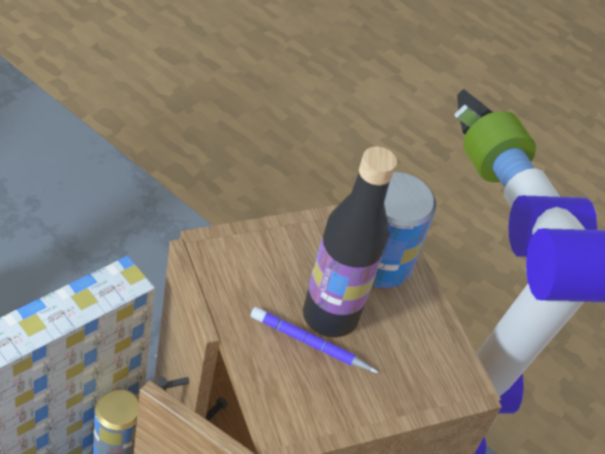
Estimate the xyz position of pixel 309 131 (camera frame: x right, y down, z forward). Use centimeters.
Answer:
(1.8, -24.5, 272.5)

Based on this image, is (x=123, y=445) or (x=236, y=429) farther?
(x=236, y=429)

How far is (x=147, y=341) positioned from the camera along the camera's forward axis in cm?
120.3

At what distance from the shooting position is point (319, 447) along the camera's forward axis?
0.99m

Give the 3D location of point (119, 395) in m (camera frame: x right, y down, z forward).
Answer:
(-0.209, 0.193, 1.212)

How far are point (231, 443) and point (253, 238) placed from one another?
249 mm

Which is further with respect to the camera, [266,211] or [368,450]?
[266,211]

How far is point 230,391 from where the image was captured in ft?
4.52

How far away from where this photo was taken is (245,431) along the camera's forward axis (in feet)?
4.40

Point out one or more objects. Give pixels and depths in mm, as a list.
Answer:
- marker (309, 339): 1058 mm
- bottle (351, 250): 973 mm
- box (59, 362): 1104 mm

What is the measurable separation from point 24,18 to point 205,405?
76.60 inches

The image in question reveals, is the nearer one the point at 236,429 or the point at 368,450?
the point at 368,450

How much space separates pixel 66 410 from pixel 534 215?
56.4 cm

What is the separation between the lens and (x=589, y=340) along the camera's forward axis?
2431 mm

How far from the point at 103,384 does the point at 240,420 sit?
0.720 feet

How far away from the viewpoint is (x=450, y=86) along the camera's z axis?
2.94 m

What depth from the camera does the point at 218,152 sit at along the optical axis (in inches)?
103.27

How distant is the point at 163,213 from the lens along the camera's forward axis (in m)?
1.58
